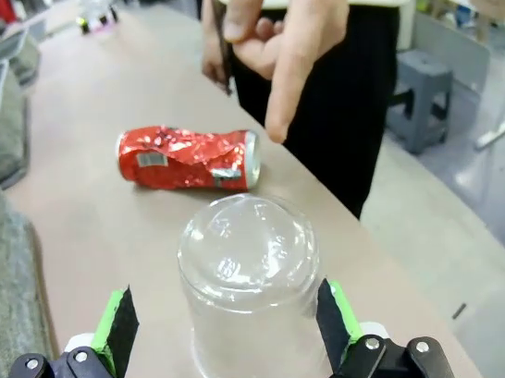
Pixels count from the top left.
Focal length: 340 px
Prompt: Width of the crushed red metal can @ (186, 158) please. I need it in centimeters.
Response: Approx. 5.1 centimeters.

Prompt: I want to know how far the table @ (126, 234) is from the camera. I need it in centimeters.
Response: Approx. 28.9 centimeters.

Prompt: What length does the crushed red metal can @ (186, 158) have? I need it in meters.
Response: Approx. 0.127 meters.

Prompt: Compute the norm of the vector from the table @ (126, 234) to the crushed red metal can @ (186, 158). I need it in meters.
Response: Approx. 0.083 meters.

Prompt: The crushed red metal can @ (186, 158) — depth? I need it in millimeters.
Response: Approx. 283 millimeters.

